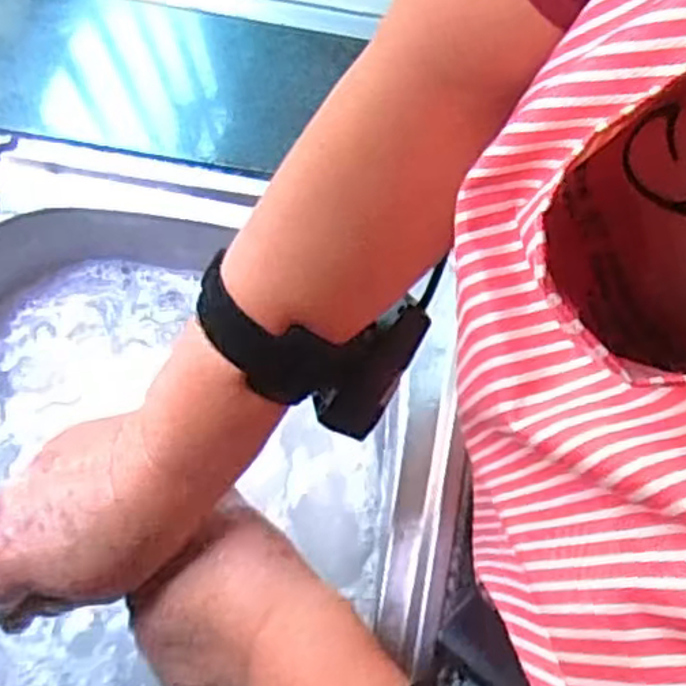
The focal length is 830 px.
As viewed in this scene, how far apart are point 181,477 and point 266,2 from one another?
1.161 ft

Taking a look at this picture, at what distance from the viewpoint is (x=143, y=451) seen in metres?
0.372

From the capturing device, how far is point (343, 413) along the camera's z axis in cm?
39.5

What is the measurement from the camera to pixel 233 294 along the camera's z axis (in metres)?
0.348

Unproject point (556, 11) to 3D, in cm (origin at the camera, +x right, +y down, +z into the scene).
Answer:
(6.5, -10.1, 23.7)

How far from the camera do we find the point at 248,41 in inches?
22.37

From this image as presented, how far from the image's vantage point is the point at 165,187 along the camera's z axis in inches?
21.15

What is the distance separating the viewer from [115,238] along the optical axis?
0.573m

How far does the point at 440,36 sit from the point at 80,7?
405mm

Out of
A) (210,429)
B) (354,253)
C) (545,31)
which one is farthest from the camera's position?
(210,429)

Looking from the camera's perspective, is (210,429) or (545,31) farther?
(210,429)

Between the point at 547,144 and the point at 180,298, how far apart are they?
421 millimetres

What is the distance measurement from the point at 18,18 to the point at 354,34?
0.787 ft

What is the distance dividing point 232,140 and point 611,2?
366 mm

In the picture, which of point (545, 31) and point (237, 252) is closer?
point (545, 31)

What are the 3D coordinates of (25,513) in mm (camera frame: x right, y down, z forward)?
(-134, 69, 388)

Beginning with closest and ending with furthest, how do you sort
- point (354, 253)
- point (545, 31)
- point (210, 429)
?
point (545, 31), point (354, 253), point (210, 429)

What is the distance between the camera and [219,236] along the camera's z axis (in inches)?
21.58

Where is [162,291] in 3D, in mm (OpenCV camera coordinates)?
(-125, -39, 600)

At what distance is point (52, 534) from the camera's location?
0.380 metres

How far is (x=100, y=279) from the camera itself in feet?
1.989
